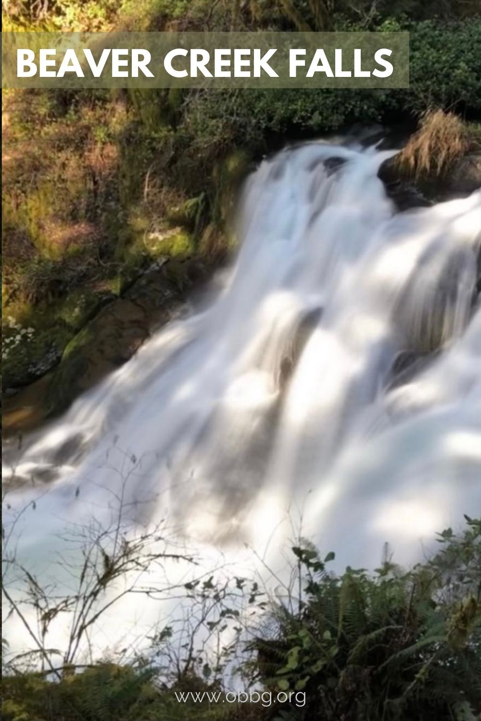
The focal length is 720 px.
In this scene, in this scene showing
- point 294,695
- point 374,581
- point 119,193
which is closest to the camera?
point 294,695

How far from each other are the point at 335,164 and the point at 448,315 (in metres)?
2.59

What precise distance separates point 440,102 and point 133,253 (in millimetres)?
3956

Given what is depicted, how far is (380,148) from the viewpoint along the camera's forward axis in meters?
7.76

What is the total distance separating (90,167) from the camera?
998cm

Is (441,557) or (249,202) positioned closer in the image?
(441,557)

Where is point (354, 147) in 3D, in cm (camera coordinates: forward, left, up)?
(796, -125, 235)

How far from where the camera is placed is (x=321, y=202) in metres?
7.41

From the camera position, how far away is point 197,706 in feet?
9.57

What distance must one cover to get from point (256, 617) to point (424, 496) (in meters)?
1.53

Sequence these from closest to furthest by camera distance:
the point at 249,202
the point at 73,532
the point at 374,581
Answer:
the point at 374,581
the point at 73,532
the point at 249,202

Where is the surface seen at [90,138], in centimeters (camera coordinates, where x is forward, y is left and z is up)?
(1010, 210, 311)

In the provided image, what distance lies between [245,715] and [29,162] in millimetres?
8995

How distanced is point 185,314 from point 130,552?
13.7 feet

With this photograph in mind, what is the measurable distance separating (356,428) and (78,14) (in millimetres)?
8694

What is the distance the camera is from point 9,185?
10.1m

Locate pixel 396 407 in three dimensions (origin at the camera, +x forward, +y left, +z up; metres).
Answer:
(5.39, -1.16, -0.35)

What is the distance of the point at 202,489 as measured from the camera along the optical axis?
5.55 m

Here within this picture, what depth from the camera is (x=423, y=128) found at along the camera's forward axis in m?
7.16

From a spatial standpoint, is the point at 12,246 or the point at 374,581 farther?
the point at 12,246

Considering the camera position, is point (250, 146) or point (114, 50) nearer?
point (250, 146)

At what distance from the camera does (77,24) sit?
11.0m

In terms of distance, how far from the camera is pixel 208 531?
5.18 m
